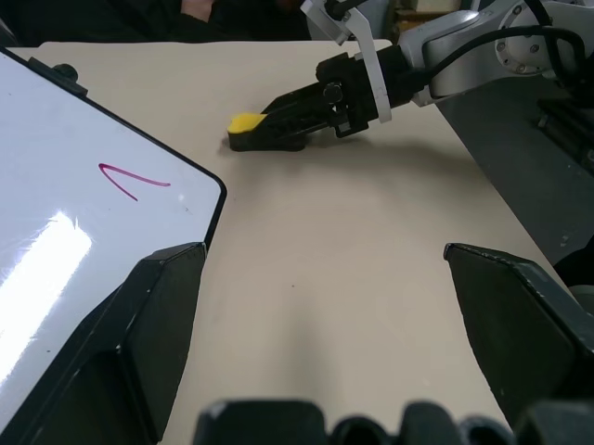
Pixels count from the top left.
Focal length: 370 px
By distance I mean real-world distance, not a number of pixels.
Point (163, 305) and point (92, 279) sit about 11 centimeters from each other.
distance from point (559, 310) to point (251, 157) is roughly 29 centimeters
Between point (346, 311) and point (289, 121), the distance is 17 centimeters.
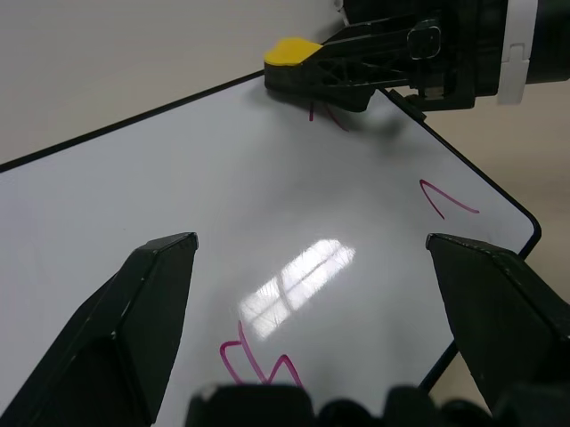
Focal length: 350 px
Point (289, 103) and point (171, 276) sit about 16 centimeters from each other.
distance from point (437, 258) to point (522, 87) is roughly 10 centimeters
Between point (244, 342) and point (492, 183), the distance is 17 centimeters.
